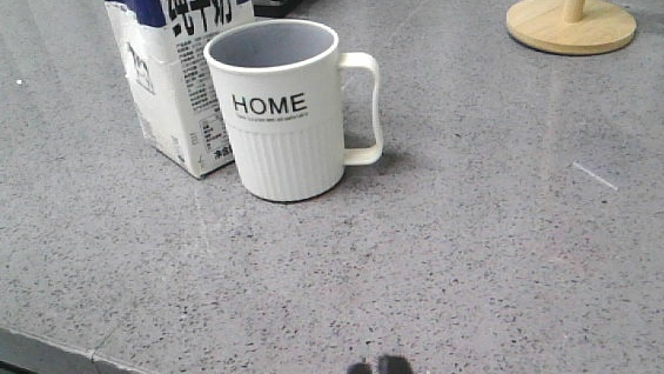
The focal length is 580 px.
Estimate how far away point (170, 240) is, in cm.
36.9
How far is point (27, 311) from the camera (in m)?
0.327
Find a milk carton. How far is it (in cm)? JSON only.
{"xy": [162, 19], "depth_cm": 34.7}
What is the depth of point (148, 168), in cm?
43.5
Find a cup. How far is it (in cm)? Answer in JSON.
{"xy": [275, 69], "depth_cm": 32.9}
